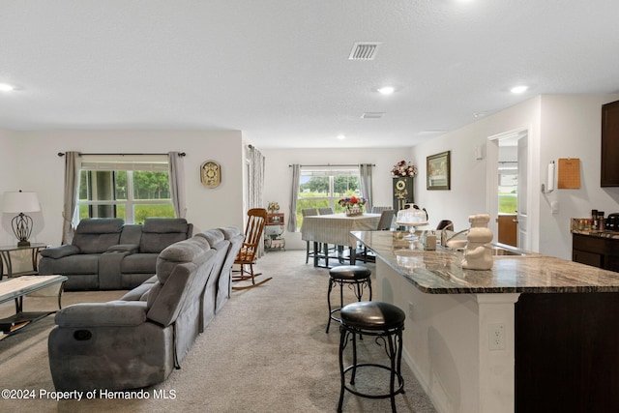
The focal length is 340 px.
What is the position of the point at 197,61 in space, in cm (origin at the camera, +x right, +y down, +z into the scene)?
(-90, -116, 277)

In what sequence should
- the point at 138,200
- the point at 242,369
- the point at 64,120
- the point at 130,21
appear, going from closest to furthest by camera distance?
1. the point at 130,21
2. the point at 242,369
3. the point at 64,120
4. the point at 138,200

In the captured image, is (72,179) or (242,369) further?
(72,179)

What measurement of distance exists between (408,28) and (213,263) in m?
2.38

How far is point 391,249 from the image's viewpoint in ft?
8.07

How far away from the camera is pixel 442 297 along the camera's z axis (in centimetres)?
197

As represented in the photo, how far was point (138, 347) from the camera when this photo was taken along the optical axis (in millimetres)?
2273

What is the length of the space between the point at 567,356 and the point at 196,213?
5330mm

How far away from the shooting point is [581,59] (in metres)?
2.79

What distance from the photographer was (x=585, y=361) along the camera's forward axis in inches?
62.8

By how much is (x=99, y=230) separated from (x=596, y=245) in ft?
20.8

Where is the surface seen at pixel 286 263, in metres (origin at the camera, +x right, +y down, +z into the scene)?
(-0.43, 1.07, 6.46)

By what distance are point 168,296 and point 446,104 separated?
371cm

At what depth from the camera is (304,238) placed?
6.19 m

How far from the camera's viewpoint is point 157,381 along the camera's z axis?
233cm

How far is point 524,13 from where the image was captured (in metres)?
2.05

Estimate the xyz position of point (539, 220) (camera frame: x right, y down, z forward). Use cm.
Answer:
(257, 15, 385)

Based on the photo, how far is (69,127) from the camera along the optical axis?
5.39 m

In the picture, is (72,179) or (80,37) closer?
(80,37)

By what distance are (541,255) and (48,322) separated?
4.47m

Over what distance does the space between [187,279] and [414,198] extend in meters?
6.46

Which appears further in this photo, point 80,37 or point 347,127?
point 347,127

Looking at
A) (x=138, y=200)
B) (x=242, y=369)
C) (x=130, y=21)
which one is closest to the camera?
(x=130, y=21)
